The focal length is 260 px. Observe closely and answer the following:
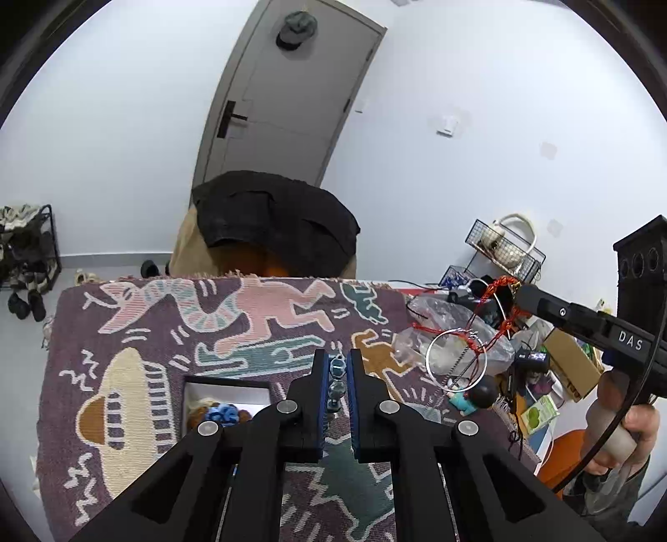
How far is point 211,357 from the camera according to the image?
33.4cm

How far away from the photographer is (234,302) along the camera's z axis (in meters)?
0.432

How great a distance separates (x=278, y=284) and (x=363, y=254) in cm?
100.8

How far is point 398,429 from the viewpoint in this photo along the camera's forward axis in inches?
2.63

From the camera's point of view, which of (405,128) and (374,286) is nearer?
(374,286)

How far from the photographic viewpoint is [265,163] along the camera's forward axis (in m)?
1.465

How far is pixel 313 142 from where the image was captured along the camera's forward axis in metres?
1.524

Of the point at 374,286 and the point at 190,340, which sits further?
the point at 374,286

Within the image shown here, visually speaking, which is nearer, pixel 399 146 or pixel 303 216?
pixel 303 216

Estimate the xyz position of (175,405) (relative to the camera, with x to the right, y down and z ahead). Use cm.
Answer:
(-20.1, 14.4, 25.2)

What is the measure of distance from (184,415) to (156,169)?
1512 mm

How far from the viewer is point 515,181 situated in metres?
0.724

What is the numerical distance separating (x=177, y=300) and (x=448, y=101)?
1.323m

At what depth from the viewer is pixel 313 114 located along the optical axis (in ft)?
4.529

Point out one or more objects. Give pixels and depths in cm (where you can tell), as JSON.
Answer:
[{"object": "dark beaded bracelet", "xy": [336, 377]}, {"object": "patterned rug", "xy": [166, 334], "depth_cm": 33.0}, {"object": "white open jewelry box", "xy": [226, 400]}, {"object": "red cord", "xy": [492, 317]}, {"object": "silver hoop", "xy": [456, 360]}, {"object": "black jacket", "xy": [274, 225], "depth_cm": 65.3}]

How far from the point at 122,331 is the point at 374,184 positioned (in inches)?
53.00

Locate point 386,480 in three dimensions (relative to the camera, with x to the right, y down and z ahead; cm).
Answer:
(6.8, 25.3, 26.8)

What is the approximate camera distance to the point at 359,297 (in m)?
0.589
